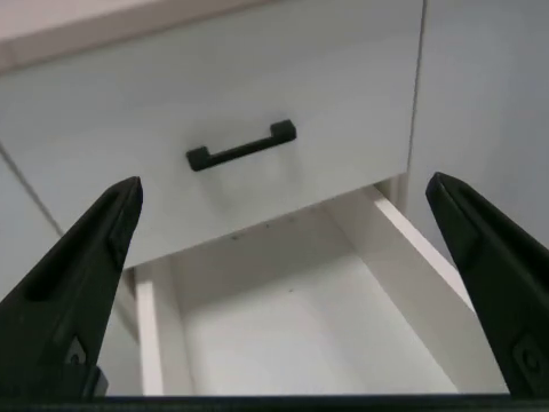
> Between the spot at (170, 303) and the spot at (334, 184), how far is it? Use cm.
27.0
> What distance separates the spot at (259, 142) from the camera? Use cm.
34.7
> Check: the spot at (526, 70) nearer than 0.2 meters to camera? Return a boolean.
false
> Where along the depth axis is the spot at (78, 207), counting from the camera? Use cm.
33.9
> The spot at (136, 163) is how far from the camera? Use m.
0.337
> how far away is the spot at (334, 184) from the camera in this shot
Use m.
0.431
